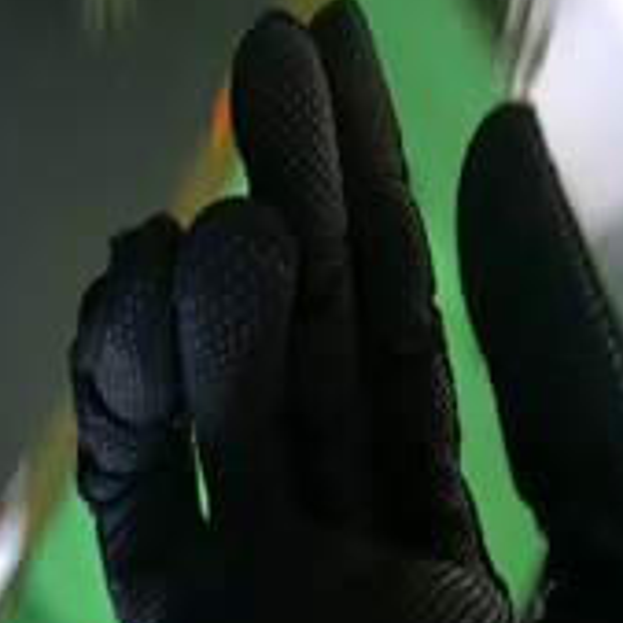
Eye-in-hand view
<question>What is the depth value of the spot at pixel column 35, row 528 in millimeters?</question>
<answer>The depth is 345 mm.</answer>
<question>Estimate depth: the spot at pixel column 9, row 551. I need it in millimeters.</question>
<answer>That's 330 mm.</answer>
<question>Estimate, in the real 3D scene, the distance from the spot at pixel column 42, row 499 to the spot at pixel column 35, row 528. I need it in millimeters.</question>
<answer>Around 23 mm.</answer>
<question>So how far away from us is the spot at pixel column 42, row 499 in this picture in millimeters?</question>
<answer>The camera is 335 mm from the spot at pixel column 42, row 499.</answer>
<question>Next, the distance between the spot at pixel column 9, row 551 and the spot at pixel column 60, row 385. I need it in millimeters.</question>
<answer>Best guess: 107 mm.</answer>
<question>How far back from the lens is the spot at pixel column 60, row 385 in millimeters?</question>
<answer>Depth: 295 mm.</answer>
